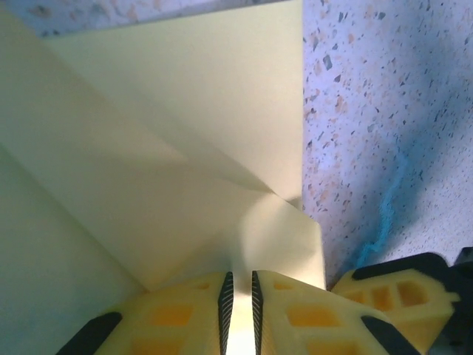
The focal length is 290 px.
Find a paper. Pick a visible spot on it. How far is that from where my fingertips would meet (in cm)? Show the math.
Where the fingertips would meet: pixel (240, 282), depth ≈ 9.3 cm
Paper: pixel (160, 129), depth ≈ 6.1 cm
Ahead = object depth − fingertip depth = 6.1 − 9.3 = -3.2 cm
Right of the fingertips ≈ -1.8 cm
Down from the fingertips ≈ -4.4 cm
Straight-line distance = √(ahead² + right² + down²) = √((-3.2)² + (-1.8)² + (-4.4)²) = 5.7 cm
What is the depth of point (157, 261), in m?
0.072
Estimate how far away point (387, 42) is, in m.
0.100
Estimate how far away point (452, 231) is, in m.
0.254
